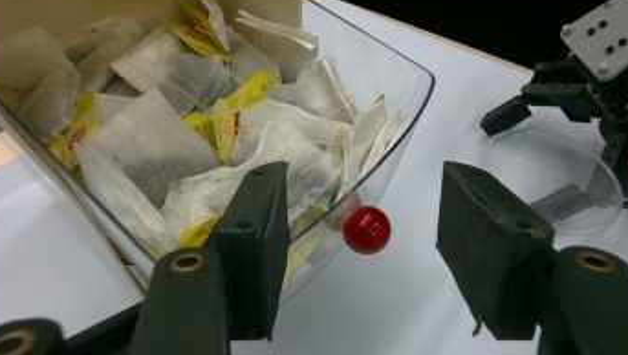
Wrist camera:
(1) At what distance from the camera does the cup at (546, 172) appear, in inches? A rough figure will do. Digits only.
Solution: 13
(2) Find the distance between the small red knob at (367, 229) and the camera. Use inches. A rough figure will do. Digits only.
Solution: 5
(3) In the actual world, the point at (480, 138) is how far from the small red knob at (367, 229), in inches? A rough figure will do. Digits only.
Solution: 10
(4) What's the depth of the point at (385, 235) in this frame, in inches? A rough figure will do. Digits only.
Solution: 5
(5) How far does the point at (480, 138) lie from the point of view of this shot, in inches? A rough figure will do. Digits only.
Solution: 14
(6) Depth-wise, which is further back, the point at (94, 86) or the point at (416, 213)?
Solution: point at (416, 213)
